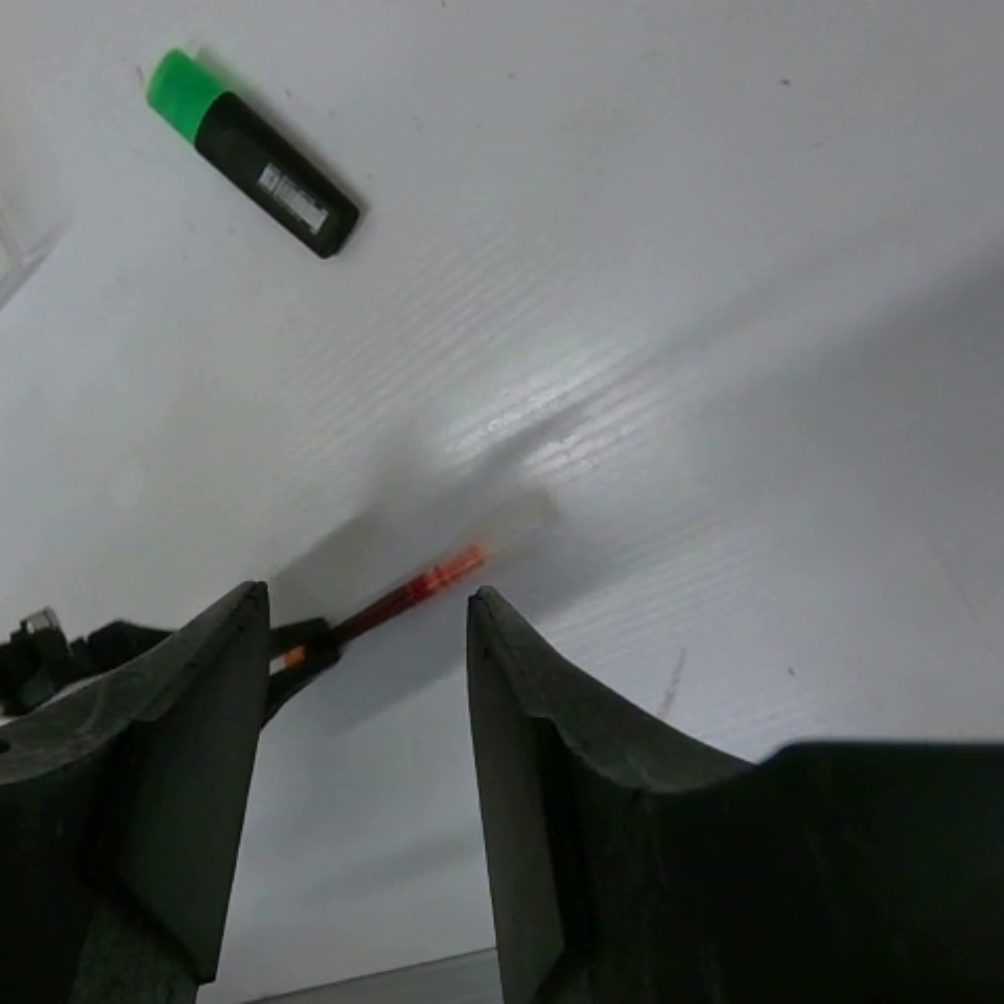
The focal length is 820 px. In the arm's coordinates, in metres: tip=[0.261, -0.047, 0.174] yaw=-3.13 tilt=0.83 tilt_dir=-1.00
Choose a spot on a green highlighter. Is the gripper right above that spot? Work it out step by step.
Green highlighter: pixel (191, 95)
Where the gripper would land: (614, 476)
Offset right in the image ~ -0.167 m
Offset up in the image ~ 0.141 m
Image right, in the arm's axes = (cos(yaw), sin(yaw)) = (cos(-3.13), sin(-3.13)) = (-1.000, -0.012)
Image up, in the arm's axes = (-sin(yaw), cos(yaw)) = (0.012, -1.000)
Move = offset right * image right + offset up * image up = -0.167 * (-1.000, -0.012) + 0.141 * (0.012, -1.000) = (0.169, -0.139) m
Goal = tip + move = (0.261, -0.047) + (0.169, -0.139) = (0.430, -0.186) m
Length of the move = sqrt(0.169**2 + (-0.139)**2) = 0.219 m
Lined up (within 0.02 m)? 0.219 >= 0.02, so no
